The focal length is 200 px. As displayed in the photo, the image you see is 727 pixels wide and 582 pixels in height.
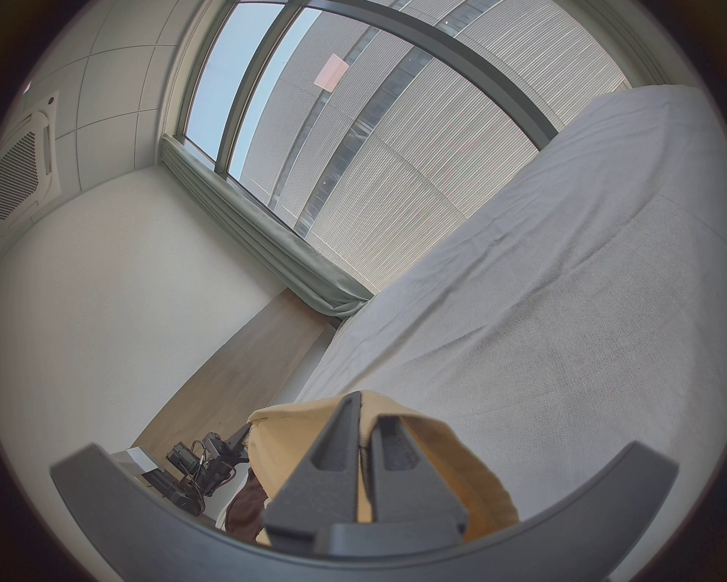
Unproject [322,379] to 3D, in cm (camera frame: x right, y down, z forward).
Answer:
(-18.1, 38.8, 80.2)

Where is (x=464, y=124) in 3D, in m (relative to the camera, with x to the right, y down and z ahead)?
(0.490, -0.807, 0.696)

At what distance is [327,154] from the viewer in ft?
3.236

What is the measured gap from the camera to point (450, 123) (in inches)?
28.23

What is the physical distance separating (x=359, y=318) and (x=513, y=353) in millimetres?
924

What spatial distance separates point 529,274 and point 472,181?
83.0 cm

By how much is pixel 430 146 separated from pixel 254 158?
1195mm

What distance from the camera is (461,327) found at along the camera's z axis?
1.105 ft

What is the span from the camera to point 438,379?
11.42 inches

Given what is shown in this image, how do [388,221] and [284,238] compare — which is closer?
[388,221]

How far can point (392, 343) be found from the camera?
520 millimetres

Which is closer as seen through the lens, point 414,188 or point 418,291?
point 418,291

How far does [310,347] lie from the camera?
3.880ft

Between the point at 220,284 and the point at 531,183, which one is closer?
the point at 531,183

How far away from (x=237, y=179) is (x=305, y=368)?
153.8 cm

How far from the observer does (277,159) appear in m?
1.091

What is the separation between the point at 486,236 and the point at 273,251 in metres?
1.224

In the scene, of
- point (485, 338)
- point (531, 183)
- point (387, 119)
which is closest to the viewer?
point (485, 338)

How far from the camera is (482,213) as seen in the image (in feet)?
2.133

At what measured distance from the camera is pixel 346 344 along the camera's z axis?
2.974ft

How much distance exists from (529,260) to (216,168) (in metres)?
2.069

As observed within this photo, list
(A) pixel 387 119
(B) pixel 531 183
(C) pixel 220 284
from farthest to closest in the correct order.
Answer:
(C) pixel 220 284 > (A) pixel 387 119 > (B) pixel 531 183

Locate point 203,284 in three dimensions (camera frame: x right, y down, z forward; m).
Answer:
(-1.039, -0.043, 1.055)
